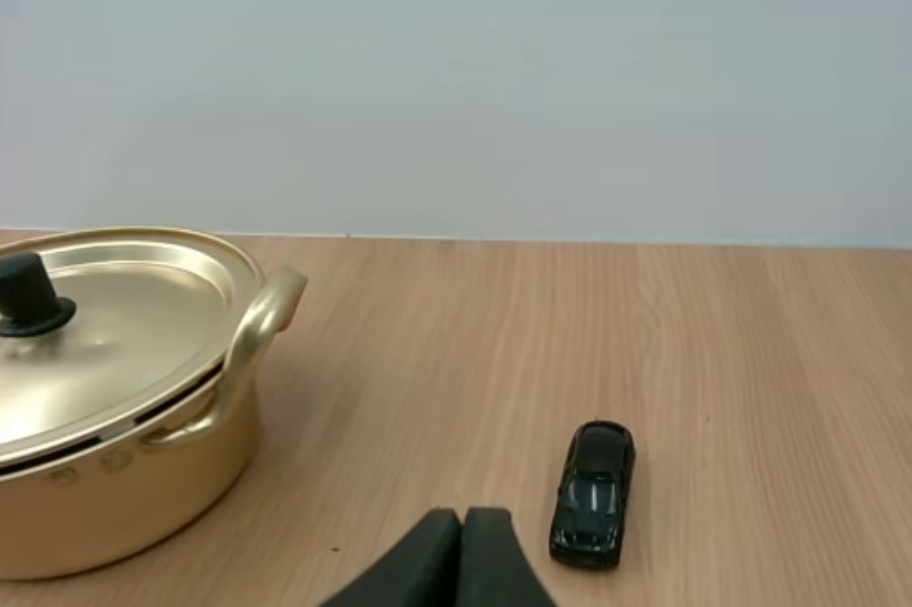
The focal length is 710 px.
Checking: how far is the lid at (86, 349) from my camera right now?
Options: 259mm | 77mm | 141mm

259mm

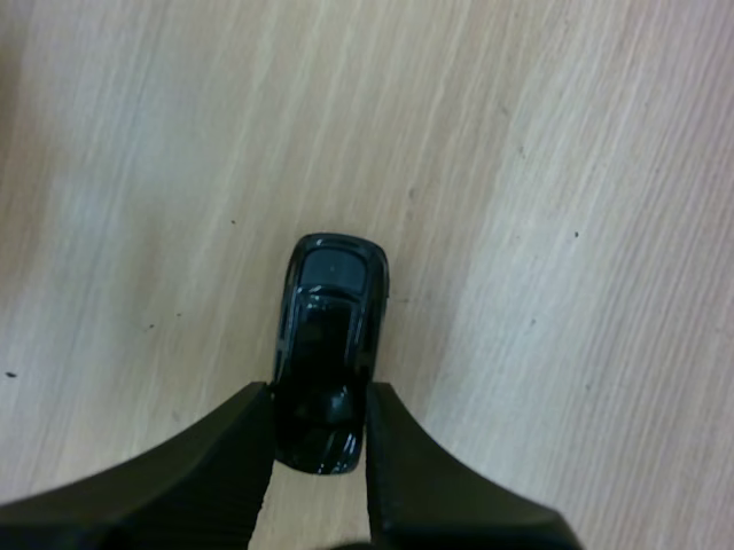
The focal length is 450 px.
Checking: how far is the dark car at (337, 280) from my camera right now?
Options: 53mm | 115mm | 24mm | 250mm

115mm

